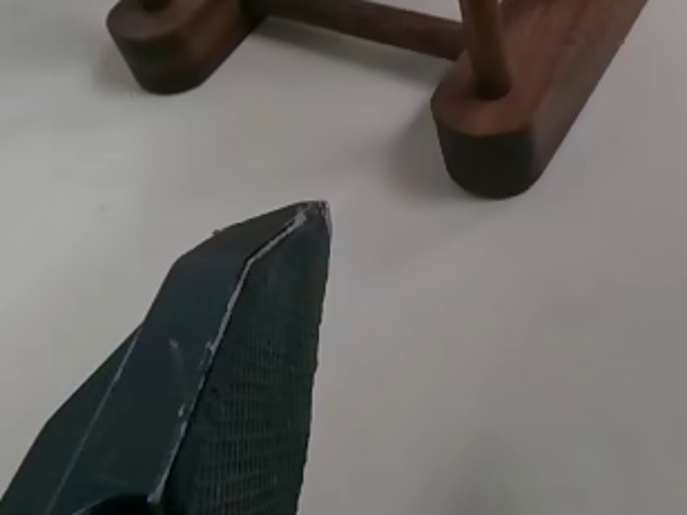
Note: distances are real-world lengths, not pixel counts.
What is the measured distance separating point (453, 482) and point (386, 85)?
0.105 meters

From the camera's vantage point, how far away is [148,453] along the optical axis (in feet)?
0.215

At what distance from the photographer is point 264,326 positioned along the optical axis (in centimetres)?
8.3

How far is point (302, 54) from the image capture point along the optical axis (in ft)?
0.746

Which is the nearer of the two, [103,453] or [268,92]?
[103,453]

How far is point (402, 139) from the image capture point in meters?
0.200

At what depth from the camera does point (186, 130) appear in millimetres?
219

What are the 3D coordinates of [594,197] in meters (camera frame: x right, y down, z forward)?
(0.051, -0.012, 0.175)

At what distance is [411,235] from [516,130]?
1.23 inches

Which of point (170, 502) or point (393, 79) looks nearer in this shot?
point (170, 502)

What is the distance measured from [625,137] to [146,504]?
0.147 meters

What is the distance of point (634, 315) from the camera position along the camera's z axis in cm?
15.4

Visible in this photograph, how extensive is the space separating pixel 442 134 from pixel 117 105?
0.094 m

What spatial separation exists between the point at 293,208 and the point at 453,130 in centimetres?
8.0

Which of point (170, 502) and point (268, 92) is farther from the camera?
point (268, 92)

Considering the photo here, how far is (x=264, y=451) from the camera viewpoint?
0.081 m

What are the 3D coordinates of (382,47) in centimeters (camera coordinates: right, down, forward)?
(1.0, -5.3, 22.1)

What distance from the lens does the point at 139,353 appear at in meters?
0.073

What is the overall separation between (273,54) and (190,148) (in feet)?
0.116

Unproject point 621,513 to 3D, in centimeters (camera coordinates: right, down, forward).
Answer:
(4.1, 3.8, 13.1)

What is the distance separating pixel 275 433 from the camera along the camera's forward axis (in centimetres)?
8.4
